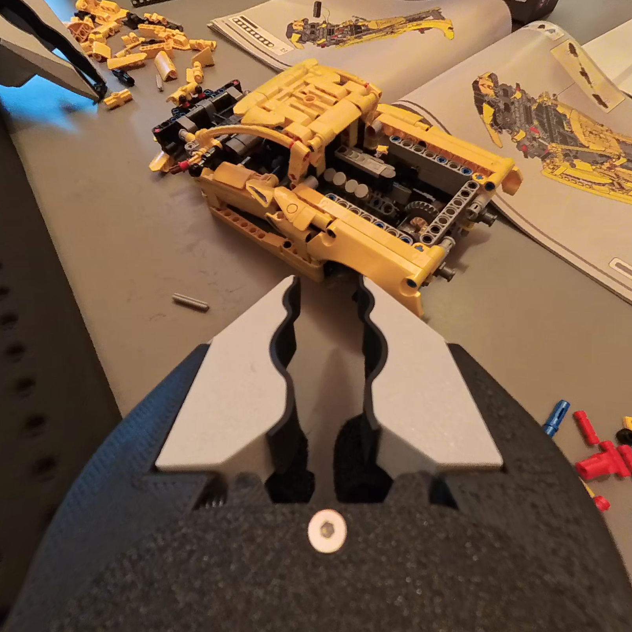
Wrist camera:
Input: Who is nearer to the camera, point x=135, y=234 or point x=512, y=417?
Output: Point x=512, y=417.
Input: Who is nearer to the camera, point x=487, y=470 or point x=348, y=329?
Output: Point x=487, y=470.
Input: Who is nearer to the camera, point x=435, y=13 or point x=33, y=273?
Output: Point x=33, y=273.
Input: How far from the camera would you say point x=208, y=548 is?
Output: 1.9 inches.
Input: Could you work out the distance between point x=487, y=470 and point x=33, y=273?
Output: 9.8 inches.
